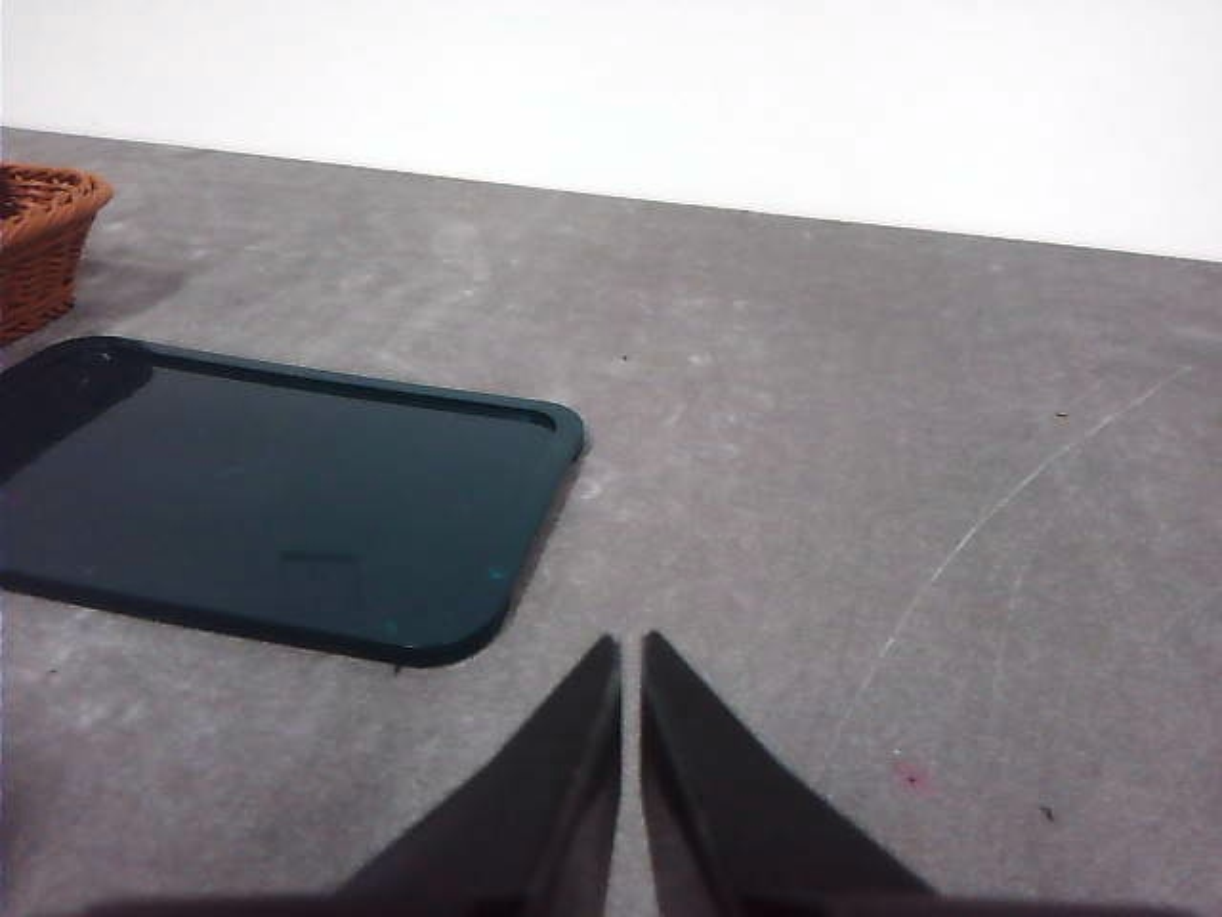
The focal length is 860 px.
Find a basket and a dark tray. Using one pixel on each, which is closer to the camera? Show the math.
Basket: pixel (48, 205), depth ≈ 42.3 cm
Dark tray: pixel (287, 505), depth ≈ 33.4 cm
Comparison: 33.4 < 42.3
Closer: dark tray
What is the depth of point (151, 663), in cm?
27.0
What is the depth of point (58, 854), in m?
0.215
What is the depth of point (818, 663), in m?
0.285
